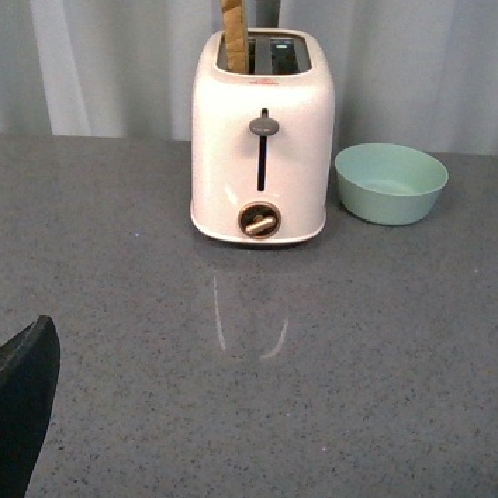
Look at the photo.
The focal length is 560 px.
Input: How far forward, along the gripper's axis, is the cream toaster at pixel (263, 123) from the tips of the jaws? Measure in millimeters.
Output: Still 360 millimeters.
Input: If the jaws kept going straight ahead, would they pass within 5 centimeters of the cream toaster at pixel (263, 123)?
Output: No.
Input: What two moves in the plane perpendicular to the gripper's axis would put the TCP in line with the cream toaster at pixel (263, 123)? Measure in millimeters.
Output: Shift 21 millimeters to the right and 91 millimeters down.
